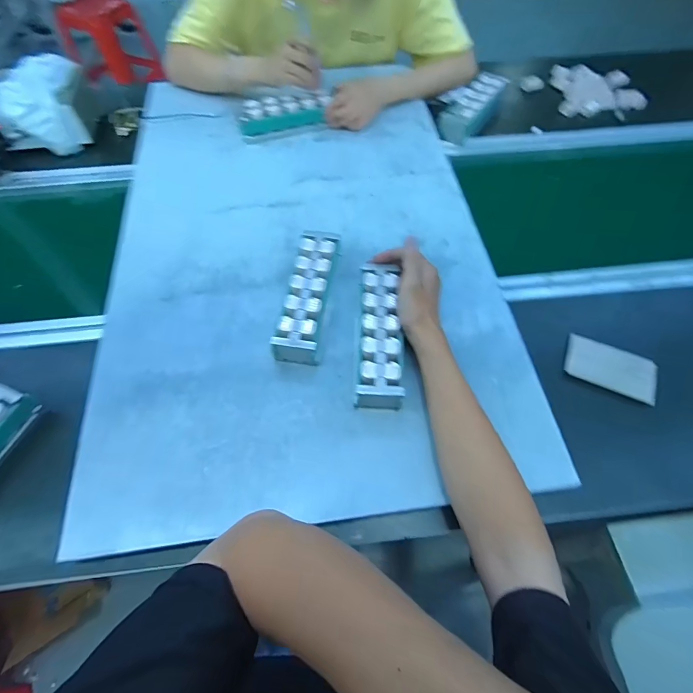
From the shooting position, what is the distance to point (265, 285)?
56.1 cm

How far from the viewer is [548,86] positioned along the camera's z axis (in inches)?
33.28

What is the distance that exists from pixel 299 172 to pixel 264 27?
32.9 cm

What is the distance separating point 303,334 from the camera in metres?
0.476

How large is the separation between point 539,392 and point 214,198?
566 millimetres

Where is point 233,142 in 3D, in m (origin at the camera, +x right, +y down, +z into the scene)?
(-0.208, -0.374, 0.714)

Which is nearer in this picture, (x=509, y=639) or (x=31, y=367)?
(x=509, y=639)

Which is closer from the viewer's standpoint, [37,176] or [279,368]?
[279,368]

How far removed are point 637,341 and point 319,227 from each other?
0.501 m

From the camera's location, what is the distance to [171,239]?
595 millimetres

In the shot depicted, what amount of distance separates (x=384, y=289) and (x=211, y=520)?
0.337 meters

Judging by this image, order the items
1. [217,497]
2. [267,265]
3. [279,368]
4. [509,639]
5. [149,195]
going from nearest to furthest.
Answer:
[509,639]
[217,497]
[279,368]
[267,265]
[149,195]

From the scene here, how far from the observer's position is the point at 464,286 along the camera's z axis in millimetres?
556

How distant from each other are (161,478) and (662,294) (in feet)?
2.471

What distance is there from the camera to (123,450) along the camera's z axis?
1.469 ft

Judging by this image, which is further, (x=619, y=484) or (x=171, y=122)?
(x=171, y=122)

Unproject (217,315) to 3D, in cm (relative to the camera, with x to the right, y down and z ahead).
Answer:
(-17.9, -4.3, 54.2)

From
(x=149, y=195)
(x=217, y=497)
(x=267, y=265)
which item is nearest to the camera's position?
(x=217, y=497)

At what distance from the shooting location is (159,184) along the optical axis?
64.6 cm

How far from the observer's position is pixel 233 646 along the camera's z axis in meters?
0.241

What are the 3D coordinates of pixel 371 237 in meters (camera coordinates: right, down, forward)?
(0.039, -0.170, 0.608)

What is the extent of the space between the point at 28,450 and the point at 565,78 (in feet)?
4.015

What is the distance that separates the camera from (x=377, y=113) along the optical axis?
30.54 inches
